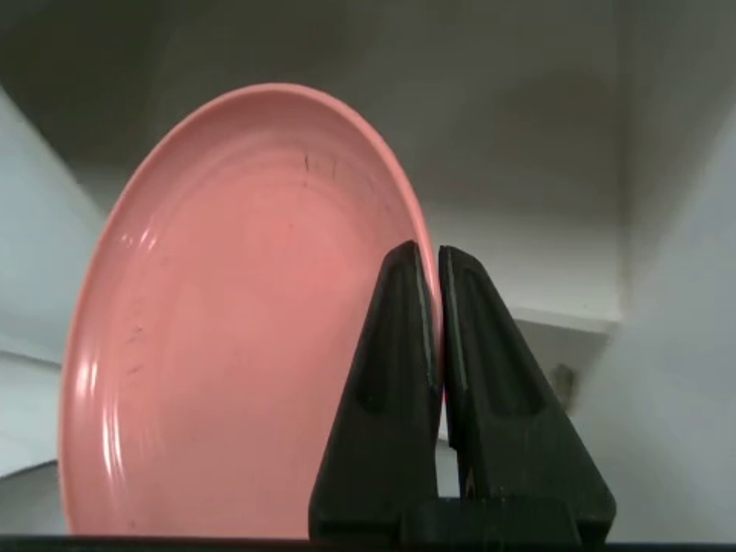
Distance from the plate located at <244, 307> to the spot at pixel <600, 321>?
(A) 244 mm (B) 794 mm (C) 440 mm (D) 135 mm

(A)

How far back from the lens is the plate located at <244, 307>?
(A) 168 mm (B) 284 mm

(A)

What depth would a depth sensor at the camera report for the spot at pixel <394, 120>?
(A) 462 mm (B) 324 mm

(A)

what is distance of the spot at pixel <514, 216> to the camera
(A) 375 mm (B) 698 mm

(A)

How much greater is the camera distance to the spot at pixel <354, 68> than to the spot at pixel <655, 307>?
(A) 252 mm (B) 126 mm

(A)

Does the camera see the spot at pixel <600, 321> at a greater distance than the spot at pixel <400, 420>?
(A) Yes (B) No

(A)

distance camera the spot at pixel <46, 377>
(A) 284 mm (B) 483 mm (C) 167 mm (D) 822 mm

(D)

Find the real distance, not the image one, between the spot at pixel <655, 307> and the spot at pixel <400, 420>.
(A) 416 mm (B) 224 mm

(B)

